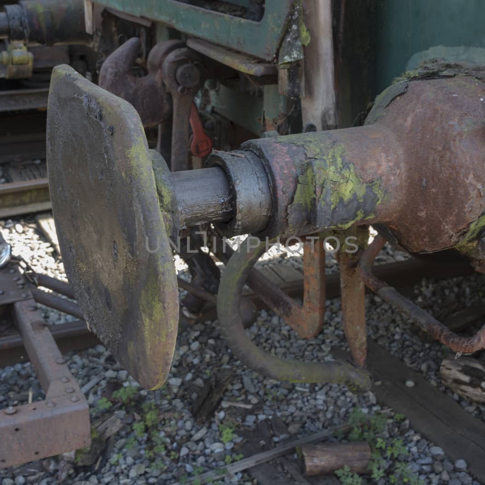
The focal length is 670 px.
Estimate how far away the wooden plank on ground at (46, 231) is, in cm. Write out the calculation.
Opposite edges: (42, 213), (57, 255)
Real span ~ 31.1 cm
Apparent span = sqrt((57 - 42)**2 + (255 - 213)**2) = 45 px
Distance = focal length * real span / apparent span = 670 * 31.1 / 45 = 463.0 cm
